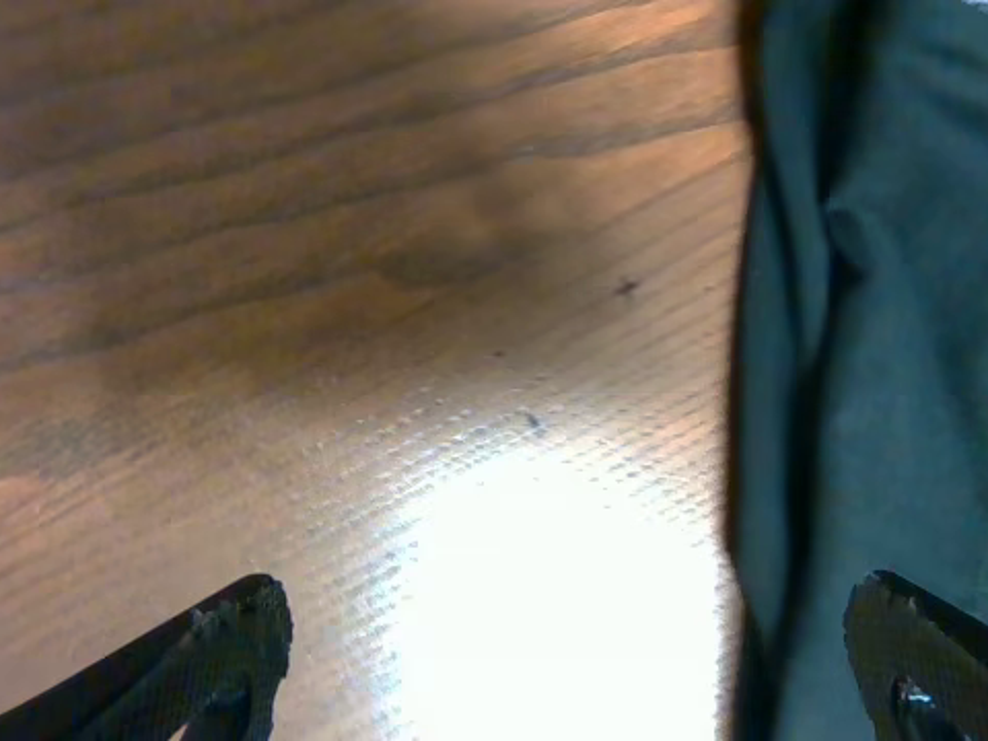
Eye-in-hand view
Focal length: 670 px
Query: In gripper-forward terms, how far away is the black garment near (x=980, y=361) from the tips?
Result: 94 millimetres
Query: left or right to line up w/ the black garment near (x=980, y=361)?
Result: right
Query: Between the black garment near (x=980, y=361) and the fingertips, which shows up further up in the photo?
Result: the black garment near (x=980, y=361)
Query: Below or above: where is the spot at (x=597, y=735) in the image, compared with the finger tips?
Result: below
